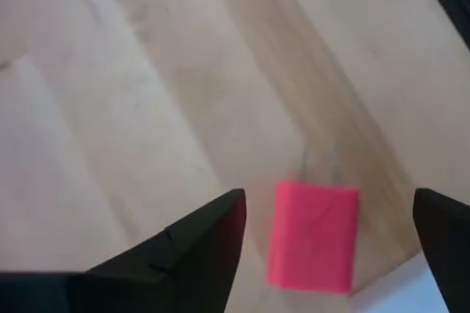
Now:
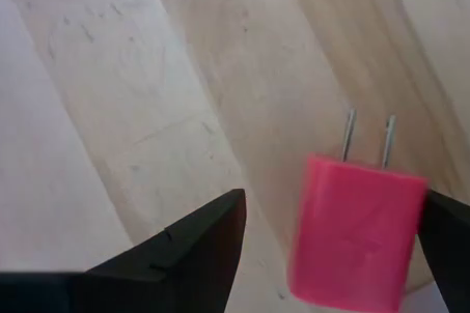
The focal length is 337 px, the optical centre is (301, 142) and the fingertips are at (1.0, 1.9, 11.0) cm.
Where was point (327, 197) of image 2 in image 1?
[291, 210]
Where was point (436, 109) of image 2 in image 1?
[370, 138]
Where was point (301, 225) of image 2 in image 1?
[274, 233]
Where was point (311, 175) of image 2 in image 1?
[278, 195]
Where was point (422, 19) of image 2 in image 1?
[353, 71]
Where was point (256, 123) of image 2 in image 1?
[236, 162]
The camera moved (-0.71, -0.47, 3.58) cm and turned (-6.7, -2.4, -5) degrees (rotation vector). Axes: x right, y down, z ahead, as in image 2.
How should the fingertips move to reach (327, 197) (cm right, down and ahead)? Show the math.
Match in image 1: (291, 210)
Lens distortion: small
Without the rotation = (291, 210) rotated by (6.7, 2.4, 5) degrees = (301, 169)
Shift in y = 169 − 197 = -28 px
Pixels from centre = 169 − 142 = 27 px
Depth = (focal length × move down − pixels from centre × move ahead) ÷ shift = (337 × (-0.47) − 27 × 3.58) ÷ (-28) = (-158.39 − 96.66) ÷ (-28) = -255.05 ÷ (-28) = 9.1 cm
Right of the camera = (x − centre x) × depth ÷ focal length = (327 − 301) × 9.1 ÷ 337 = 0.7 cm
Down from the camera = (y − centre y) × depth ÷ focal length = (197 − 142) × 9.1 ÷ 337 = 1.5 cm
From the fingertips = (right, down, depth) − fingertips = (0.7, 1.5, 9.1) − (1.0, 1.9, 11.0) = (-0.3, -0.4, -1.9) cm
If I closed now, would that point be between the fingertips? maybe
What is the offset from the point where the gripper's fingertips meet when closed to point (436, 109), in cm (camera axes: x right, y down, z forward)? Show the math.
Match in image 1: (370, 138)
Lens distortion: small
Without the rotation = (370, 138) rotated by (6.7, 2.4, 5) degrees = (387, 105)
Shift in x = 387 − 436 = -49 px
Pixels from centre = 387 − 301 = 86 px
Depth = (focal length × move right − pixels from centre × move ahead) ÷ shift = (337 × (-0.71) − 86 × 3.58) ÷ (-49) = (-239.27 − 307.88) ÷ (-49) = -547.15 ÷ (-49) = 11.2 cm
Right of the camera = (x − centre x) × depth ÷ focal length = (436 − 301) × 11.2 ÷ 337 = 4.5 cm
Down from the camera = (y − centre y) × depth ÷ focal length = (109 − 142) × 11.2 ÷ 337 = -1.1 cm
From the fingertips = (right, down, depth) − fingertips = (4.5, -1.1, 11.2) − (1.0, 1.9, 11.0) = (3.5, -3.0, 0.2) cm
If I closed now, would that point be between the fingertips? no
